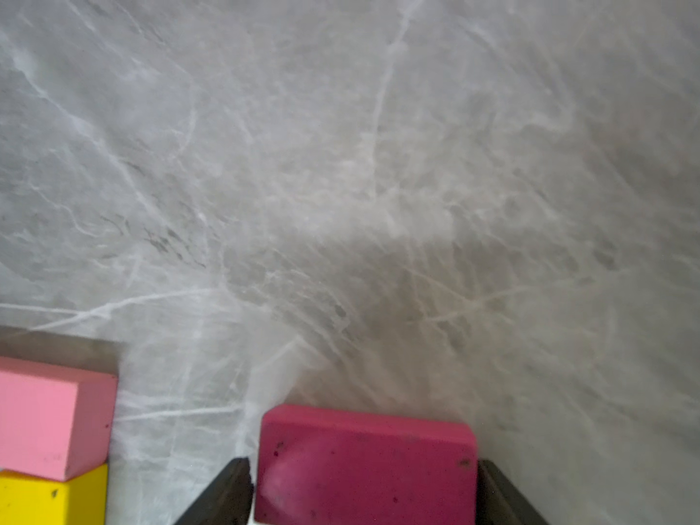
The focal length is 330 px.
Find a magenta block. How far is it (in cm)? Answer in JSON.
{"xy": [369, 478], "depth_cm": 8.9}
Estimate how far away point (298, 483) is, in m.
0.091
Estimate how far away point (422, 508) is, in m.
0.086
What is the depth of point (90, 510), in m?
0.108
